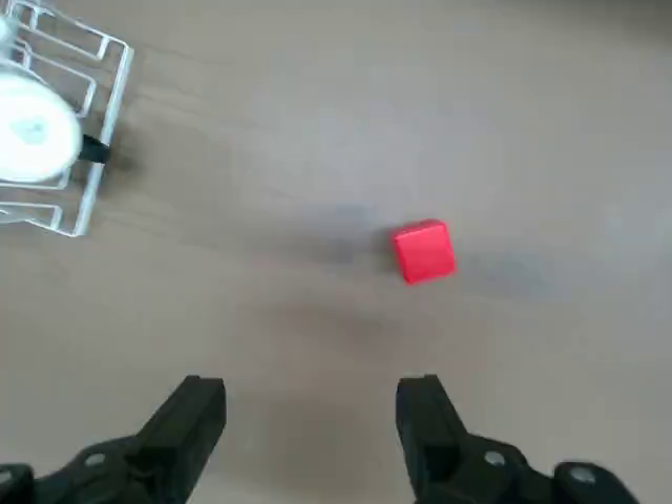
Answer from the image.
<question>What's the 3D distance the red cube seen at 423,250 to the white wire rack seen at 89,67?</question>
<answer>~419 millimeters</answer>
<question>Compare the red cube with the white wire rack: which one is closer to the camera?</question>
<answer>the red cube</answer>
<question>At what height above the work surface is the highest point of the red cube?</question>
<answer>~102 millimeters</answer>
